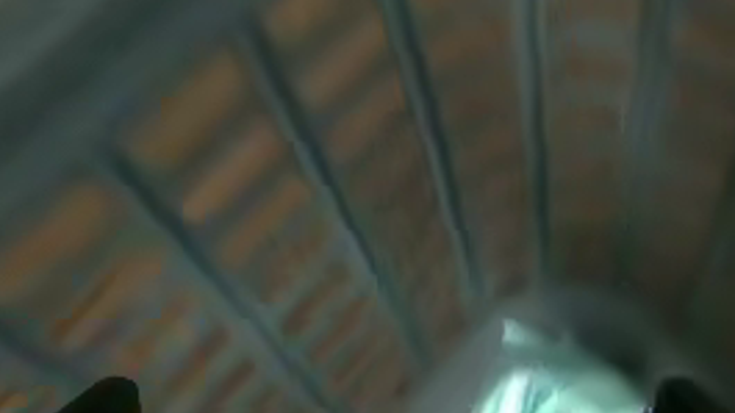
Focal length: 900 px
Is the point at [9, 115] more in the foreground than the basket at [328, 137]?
yep
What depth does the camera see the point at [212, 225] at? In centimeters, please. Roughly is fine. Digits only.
20
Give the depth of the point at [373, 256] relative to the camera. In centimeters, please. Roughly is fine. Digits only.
26
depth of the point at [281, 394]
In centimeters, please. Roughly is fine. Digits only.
26
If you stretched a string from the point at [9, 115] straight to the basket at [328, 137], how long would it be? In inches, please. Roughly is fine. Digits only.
3
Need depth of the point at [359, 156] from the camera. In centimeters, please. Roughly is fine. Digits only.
23
